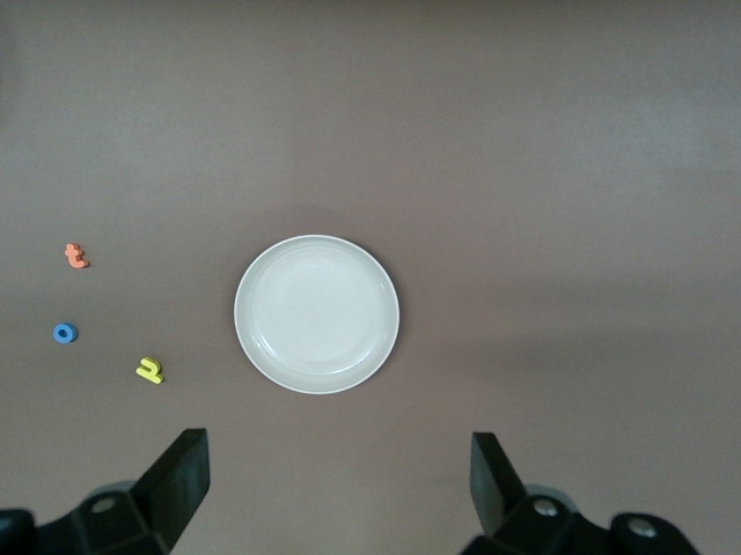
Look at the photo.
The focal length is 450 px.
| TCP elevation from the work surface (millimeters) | 396 |
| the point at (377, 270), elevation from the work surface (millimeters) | 20 |
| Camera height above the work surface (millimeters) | 546 |
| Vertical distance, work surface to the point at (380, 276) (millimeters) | 19 |
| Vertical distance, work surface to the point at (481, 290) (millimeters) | 0 |
